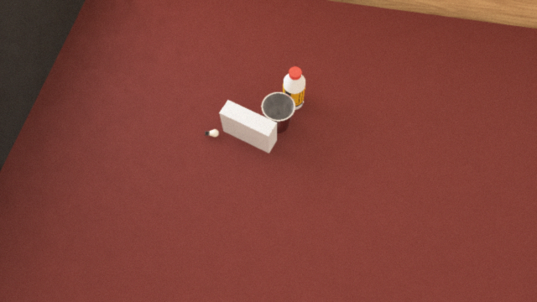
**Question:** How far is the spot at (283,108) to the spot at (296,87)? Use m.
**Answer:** About 0.077 metres.

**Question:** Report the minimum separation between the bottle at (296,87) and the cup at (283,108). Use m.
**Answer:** About 0.011 metres.

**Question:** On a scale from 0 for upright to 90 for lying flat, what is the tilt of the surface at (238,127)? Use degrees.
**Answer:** About 1°.

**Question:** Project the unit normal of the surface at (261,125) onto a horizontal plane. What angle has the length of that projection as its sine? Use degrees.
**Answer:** About 0°.

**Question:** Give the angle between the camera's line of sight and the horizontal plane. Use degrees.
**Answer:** About 65°.

